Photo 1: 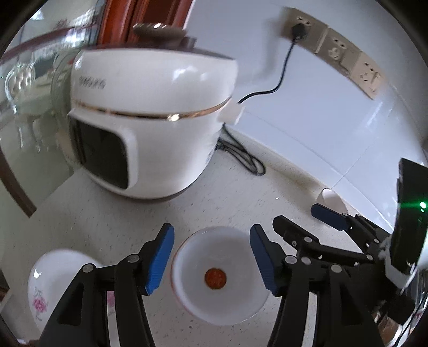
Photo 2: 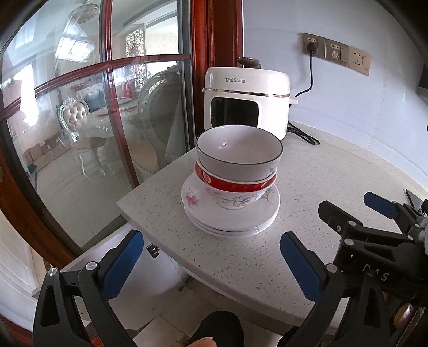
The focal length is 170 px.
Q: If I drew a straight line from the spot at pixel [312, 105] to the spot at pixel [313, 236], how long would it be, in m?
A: 0.459 m
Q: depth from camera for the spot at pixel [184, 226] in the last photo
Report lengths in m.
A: 0.242 m
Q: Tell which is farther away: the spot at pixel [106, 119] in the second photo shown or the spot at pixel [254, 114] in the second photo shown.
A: the spot at pixel [106, 119] in the second photo shown
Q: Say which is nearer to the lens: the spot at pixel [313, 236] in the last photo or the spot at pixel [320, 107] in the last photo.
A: the spot at pixel [313, 236] in the last photo
